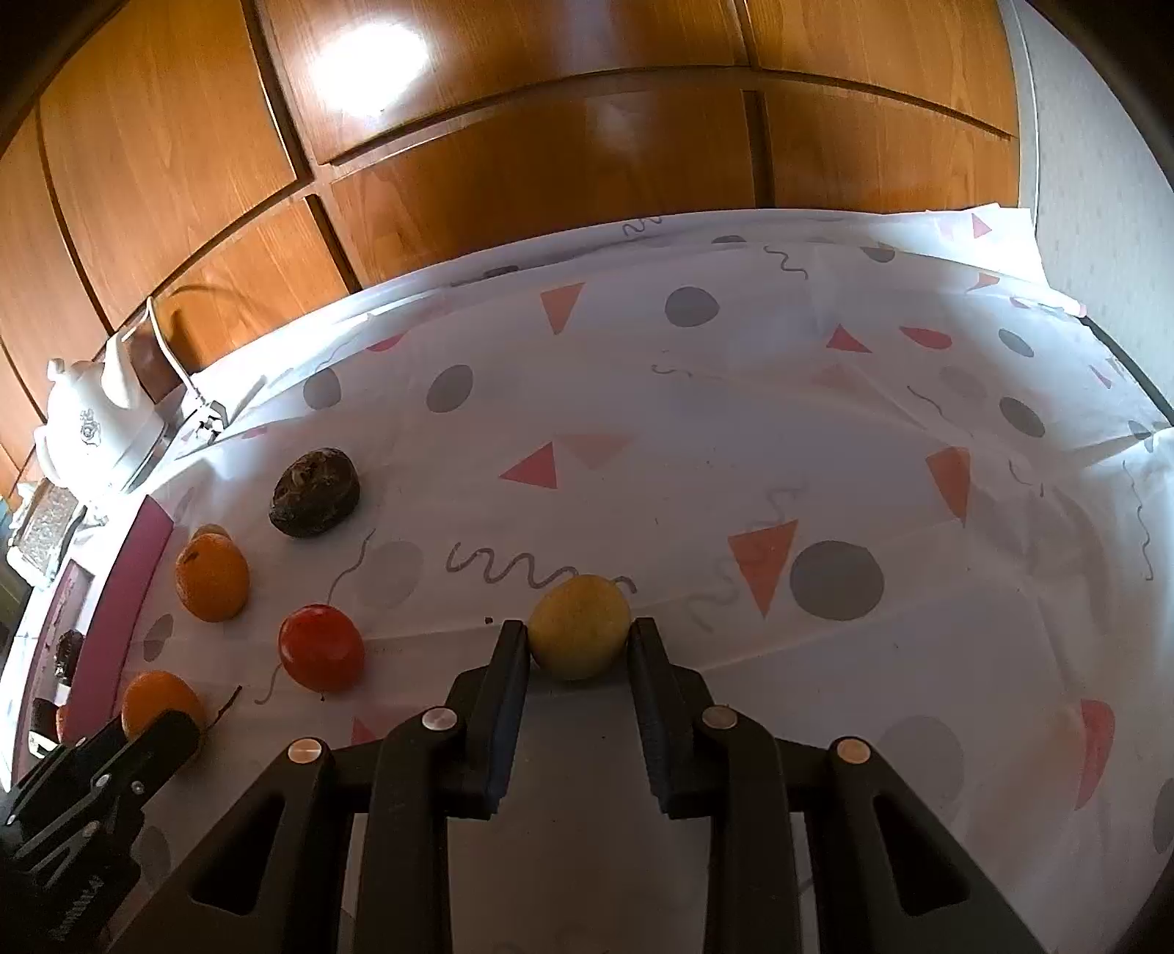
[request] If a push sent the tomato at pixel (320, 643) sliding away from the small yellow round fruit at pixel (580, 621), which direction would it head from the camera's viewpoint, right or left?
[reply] left
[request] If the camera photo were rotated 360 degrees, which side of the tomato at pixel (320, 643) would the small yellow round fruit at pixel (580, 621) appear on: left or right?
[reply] right
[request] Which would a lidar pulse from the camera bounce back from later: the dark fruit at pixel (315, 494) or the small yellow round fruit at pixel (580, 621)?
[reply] the dark fruit
